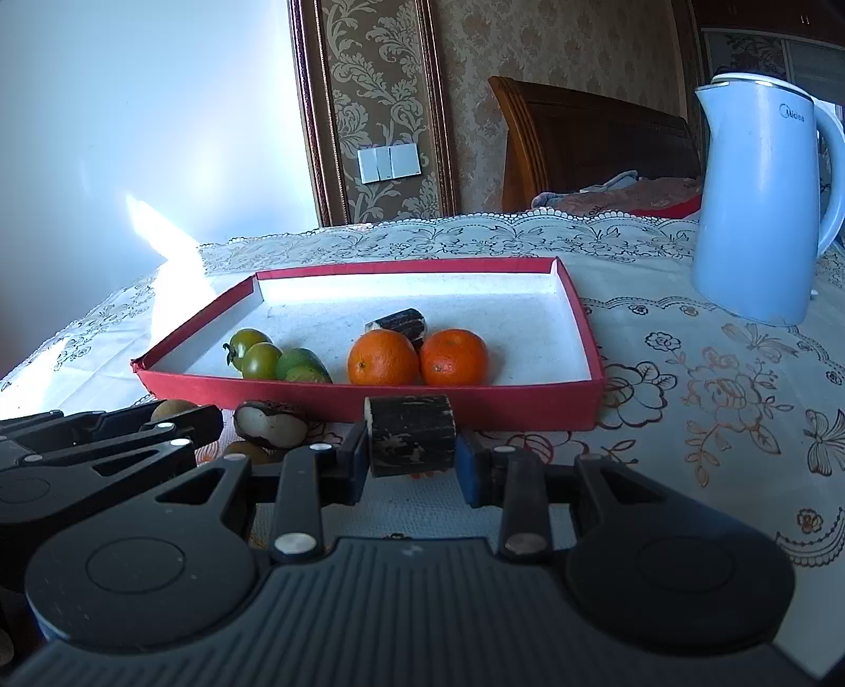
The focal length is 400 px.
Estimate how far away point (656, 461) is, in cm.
16.3
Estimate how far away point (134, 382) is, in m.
0.292
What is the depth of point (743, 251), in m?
0.258
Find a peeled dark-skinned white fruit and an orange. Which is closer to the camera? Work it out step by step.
Peeled dark-skinned white fruit: pixel (271, 425), depth ≈ 18.7 cm
Orange: pixel (453, 356), depth ≈ 22.1 cm
Comparison: 18.7 < 22.1
Answer: peeled dark-skinned white fruit
